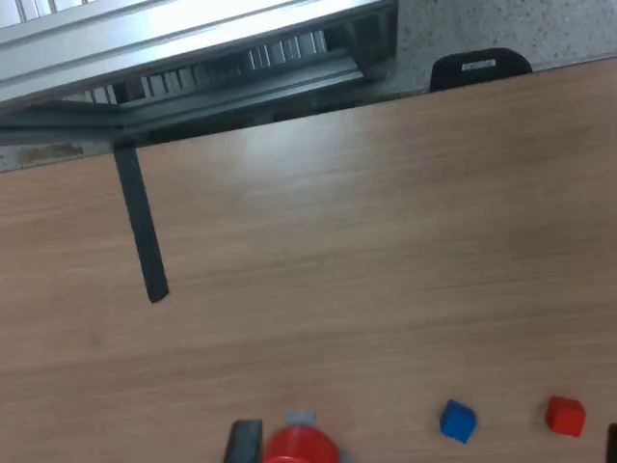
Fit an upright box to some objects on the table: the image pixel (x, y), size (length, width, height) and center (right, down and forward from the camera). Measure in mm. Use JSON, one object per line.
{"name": "red cube", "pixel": [564, 416], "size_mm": [28, 27, 25], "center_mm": [239, 171, 556]}
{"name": "blue cube", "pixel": [458, 422], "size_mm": [29, 27, 29], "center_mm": [142, 180, 570]}

